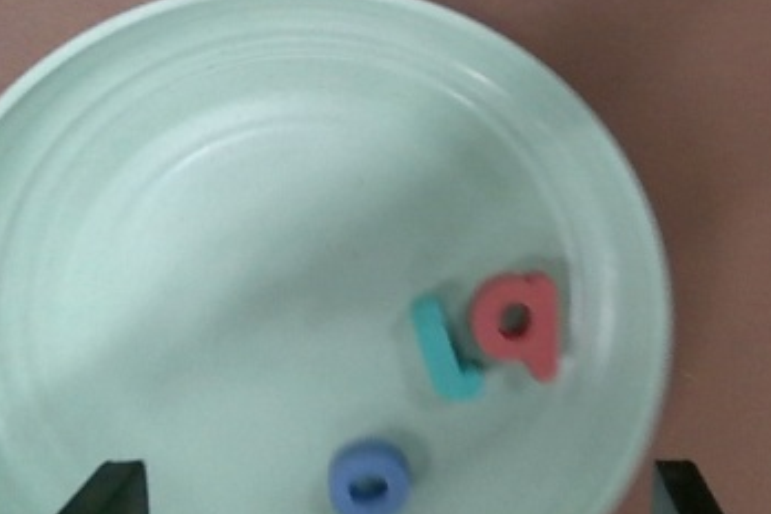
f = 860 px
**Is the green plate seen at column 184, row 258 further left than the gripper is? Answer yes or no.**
Yes.

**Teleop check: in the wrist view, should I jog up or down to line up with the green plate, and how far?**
28 mm up.

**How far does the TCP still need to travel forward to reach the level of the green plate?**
Around 74 mm.

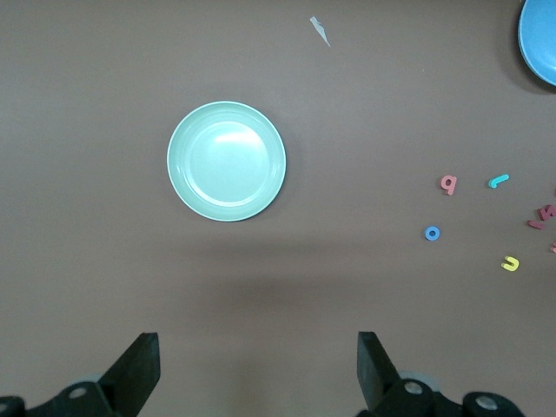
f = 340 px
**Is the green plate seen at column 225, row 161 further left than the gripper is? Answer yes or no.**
Yes.

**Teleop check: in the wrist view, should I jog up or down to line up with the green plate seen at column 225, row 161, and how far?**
113 mm up.

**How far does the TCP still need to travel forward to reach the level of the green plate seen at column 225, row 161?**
Around 424 mm.

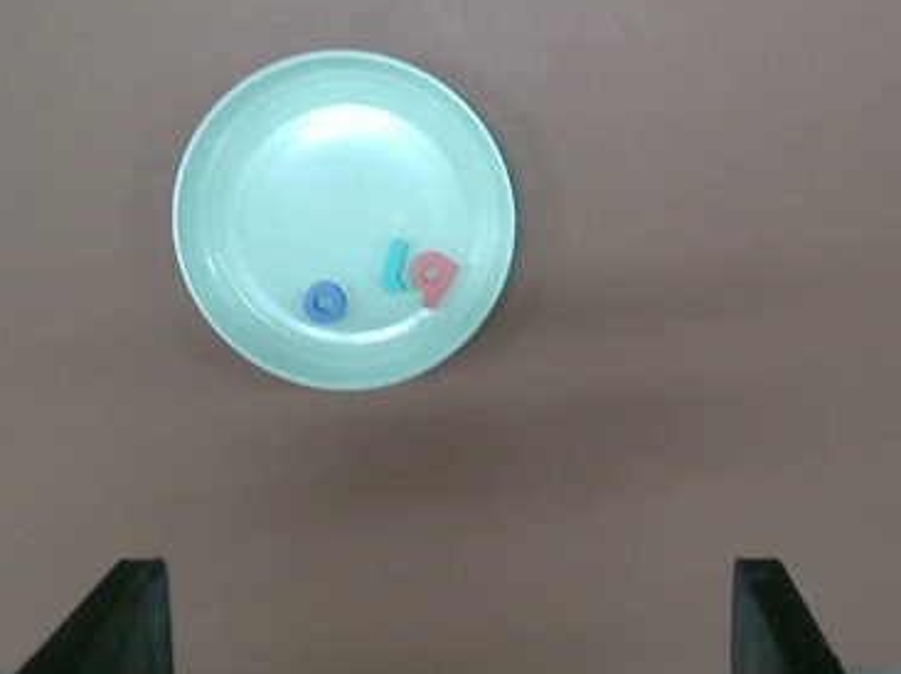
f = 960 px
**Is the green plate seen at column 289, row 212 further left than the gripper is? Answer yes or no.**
Yes.

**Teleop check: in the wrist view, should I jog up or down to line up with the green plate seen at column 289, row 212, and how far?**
31 mm up.

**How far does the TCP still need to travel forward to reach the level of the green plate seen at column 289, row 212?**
Around 411 mm.

